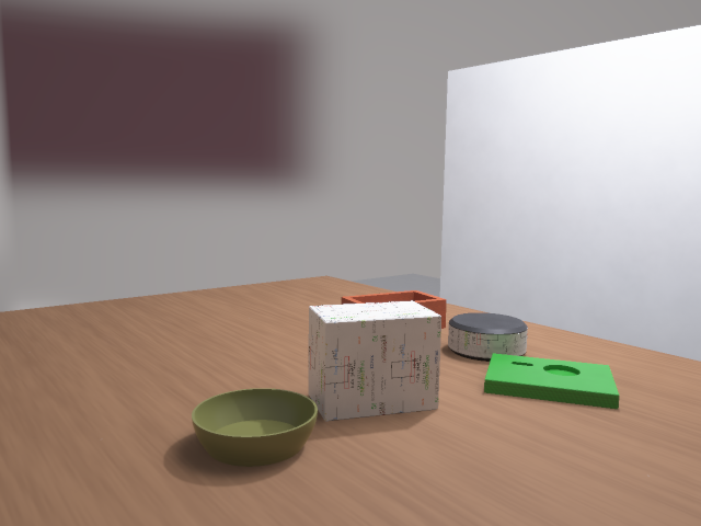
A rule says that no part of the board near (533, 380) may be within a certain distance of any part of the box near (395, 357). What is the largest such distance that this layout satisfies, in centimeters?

6

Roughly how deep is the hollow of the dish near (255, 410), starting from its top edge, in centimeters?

2

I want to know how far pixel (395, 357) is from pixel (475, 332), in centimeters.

17

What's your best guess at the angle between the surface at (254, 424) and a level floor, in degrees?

2

